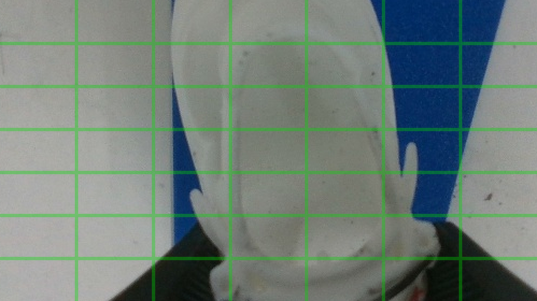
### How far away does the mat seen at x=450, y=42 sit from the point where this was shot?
approximately 15.1 centimetres

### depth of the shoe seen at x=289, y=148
approximately 15.9 centimetres

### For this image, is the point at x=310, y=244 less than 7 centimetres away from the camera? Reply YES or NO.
NO

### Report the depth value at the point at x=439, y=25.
approximately 15.0 centimetres

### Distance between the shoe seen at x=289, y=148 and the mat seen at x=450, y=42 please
approximately 6.2 centimetres

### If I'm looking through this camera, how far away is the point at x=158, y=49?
approximately 16.7 centimetres

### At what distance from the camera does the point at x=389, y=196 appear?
approximately 16.7 centimetres

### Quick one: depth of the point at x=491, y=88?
approximately 15.6 centimetres

